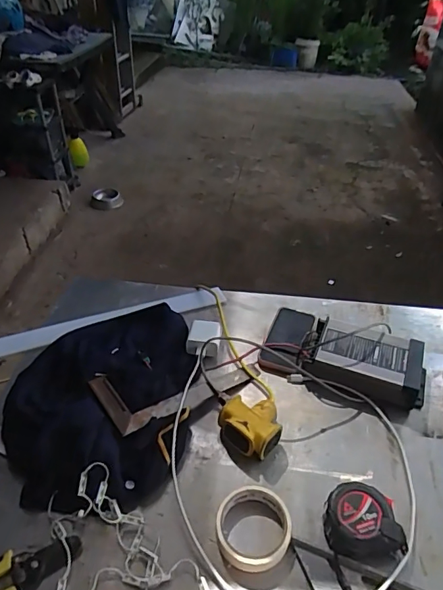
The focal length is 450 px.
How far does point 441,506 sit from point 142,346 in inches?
19.67

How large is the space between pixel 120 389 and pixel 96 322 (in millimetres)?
191

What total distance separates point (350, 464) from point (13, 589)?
435 millimetres

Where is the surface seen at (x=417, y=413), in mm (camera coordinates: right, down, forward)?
(306, 185, 706)

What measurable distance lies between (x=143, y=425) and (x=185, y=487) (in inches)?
3.97

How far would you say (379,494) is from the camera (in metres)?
0.571

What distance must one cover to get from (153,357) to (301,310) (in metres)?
0.306

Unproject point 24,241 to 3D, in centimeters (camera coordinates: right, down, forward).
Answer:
(-103.4, -28.2, 238.5)

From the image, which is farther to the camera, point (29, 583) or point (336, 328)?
point (336, 328)

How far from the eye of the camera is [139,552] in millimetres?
551

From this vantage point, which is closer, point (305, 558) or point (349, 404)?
point (305, 558)

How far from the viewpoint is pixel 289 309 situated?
0.884 meters

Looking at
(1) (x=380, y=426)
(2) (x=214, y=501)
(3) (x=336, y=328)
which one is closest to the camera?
(2) (x=214, y=501)

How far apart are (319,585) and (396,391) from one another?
1.024 ft

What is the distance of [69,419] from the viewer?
637mm

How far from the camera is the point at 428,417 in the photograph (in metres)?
0.702

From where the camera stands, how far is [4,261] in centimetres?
222.1

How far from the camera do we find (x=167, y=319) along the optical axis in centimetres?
83.8

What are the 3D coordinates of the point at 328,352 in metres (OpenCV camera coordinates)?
(0.174, 0.094, 0.735)

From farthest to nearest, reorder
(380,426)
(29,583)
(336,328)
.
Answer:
(336,328)
(380,426)
(29,583)

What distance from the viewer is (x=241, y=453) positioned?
2.131 ft

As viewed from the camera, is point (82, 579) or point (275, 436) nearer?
point (82, 579)

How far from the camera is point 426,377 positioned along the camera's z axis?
2.533 feet
